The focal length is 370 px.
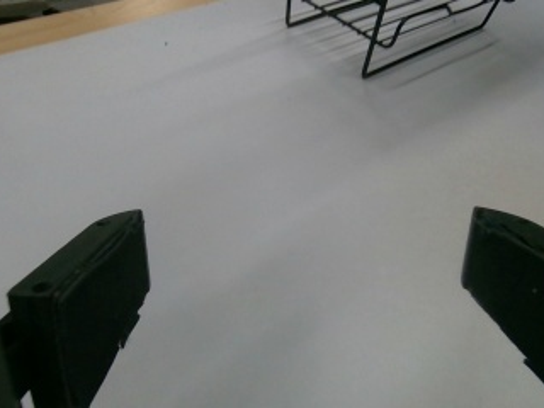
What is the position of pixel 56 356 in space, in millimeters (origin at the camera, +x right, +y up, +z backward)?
(-36, -26, -61)

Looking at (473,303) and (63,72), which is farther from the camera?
(63,72)

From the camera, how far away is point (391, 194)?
0.238 metres

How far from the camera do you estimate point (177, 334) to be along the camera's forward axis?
17.2 cm

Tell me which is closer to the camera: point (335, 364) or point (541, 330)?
point (541, 330)

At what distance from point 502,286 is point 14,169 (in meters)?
0.259

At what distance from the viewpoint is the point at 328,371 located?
16.7 cm

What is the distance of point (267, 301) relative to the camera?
186 mm

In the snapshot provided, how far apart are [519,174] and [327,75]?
165 millimetres

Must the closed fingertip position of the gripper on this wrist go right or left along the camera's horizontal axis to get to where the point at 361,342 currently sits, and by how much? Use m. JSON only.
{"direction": "right", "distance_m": 0.034}

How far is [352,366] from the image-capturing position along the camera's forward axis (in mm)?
170

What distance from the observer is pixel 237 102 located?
0.284 meters

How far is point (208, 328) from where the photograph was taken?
0.175 meters

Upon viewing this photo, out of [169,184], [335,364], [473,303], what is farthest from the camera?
[169,184]

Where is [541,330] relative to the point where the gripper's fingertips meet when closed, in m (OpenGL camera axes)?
(0.044, -0.017, 0.042)

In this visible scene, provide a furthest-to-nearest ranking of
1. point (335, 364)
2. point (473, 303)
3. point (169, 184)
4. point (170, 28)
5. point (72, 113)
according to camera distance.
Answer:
1. point (170, 28)
2. point (72, 113)
3. point (169, 184)
4. point (473, 303)
5. point (335, 364)

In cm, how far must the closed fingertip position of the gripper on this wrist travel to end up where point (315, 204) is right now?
11.5

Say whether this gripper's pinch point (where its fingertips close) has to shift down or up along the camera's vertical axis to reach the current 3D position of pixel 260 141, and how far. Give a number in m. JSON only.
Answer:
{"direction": "up", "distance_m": 0.051}

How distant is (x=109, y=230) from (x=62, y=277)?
0.018 m

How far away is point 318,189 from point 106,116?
0.161 meters

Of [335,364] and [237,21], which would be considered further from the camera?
[237,21]

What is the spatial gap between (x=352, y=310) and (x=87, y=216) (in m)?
0.155

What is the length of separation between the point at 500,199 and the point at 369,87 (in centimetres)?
13.6

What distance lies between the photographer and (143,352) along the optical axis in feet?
0.544

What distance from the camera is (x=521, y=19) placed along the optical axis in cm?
42.2

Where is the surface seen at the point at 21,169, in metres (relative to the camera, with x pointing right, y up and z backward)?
(-0.157, 0.022, -0.227)

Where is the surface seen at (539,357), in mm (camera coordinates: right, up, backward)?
(52, -30, -72)
